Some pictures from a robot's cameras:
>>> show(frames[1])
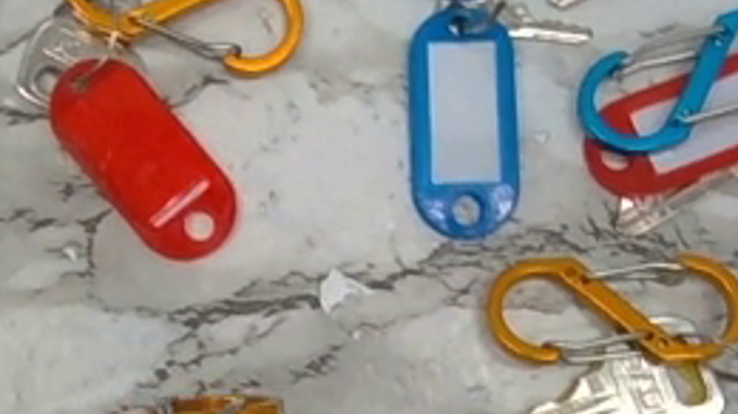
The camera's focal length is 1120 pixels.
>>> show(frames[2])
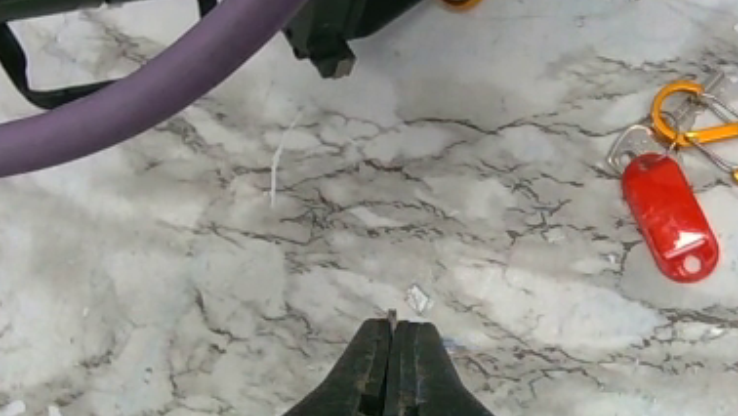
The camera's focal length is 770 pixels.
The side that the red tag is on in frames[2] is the right.
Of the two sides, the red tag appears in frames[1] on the left.
